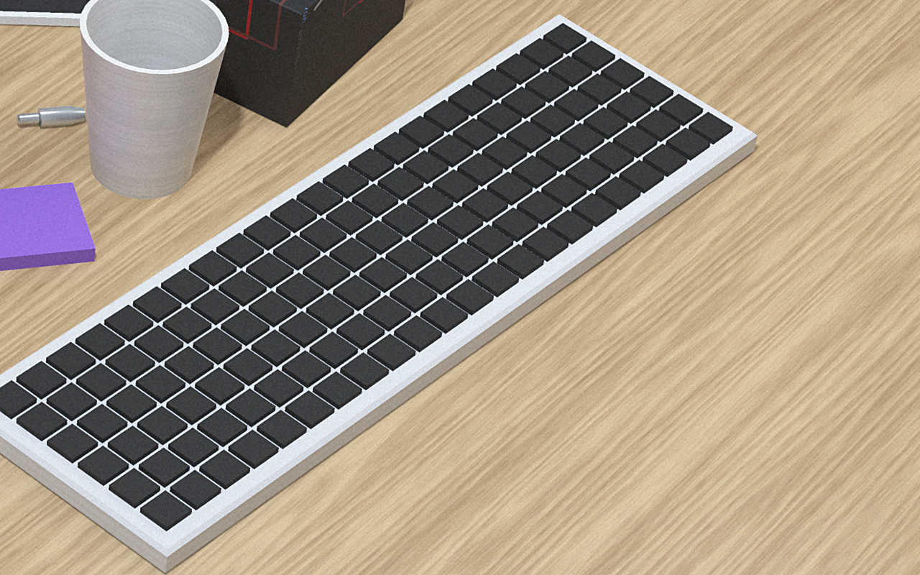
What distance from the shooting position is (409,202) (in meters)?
1.876

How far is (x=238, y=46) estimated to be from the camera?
191.7 cm

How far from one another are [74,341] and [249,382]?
0.083 meters

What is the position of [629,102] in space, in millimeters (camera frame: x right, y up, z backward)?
(86, 93, -1955)

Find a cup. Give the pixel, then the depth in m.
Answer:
[149,89], 1.820 m

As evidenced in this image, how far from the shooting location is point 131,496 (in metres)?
1.701

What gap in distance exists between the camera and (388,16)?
1.988 metres

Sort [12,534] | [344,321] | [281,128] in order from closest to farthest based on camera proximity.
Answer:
[12,534], [344,321], [281,128]

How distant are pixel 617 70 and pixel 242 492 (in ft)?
1.216

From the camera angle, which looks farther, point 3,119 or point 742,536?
point 3,119

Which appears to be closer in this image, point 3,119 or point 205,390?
point 205,390

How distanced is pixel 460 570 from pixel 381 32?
1.232 feet

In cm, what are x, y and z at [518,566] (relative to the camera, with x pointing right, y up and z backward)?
(2.6, -12.4, -172.4)

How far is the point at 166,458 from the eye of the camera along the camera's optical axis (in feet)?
5.649

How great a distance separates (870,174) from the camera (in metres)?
1.964

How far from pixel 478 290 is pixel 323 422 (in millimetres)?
120

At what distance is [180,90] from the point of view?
182.6 cm

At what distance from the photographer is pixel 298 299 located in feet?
5.944
